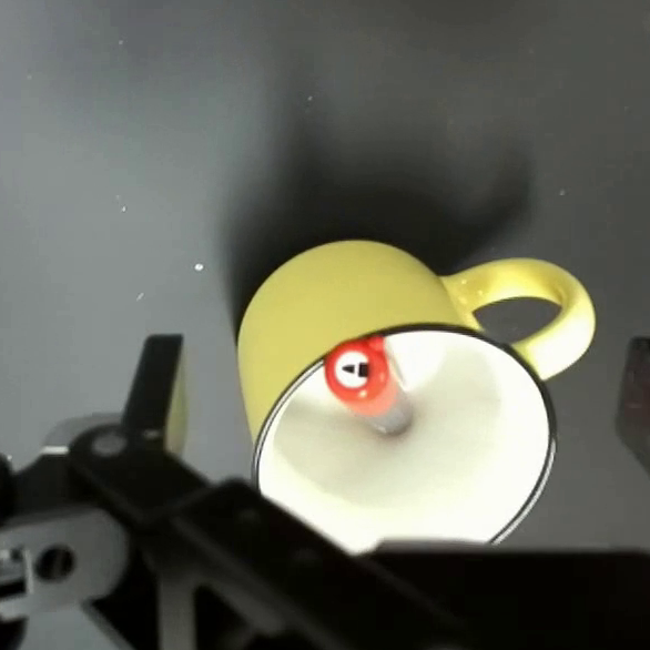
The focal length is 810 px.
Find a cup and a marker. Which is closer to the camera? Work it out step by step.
Cup: at (432, 484), depth ~ 27.7 cm
Marker: at (363, 381), depth ~ 21.5 cm
Depths: 21.5 < 27.7
Closer: marker
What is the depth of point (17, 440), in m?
0.328
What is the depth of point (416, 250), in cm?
32.1
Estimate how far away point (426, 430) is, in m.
0.296
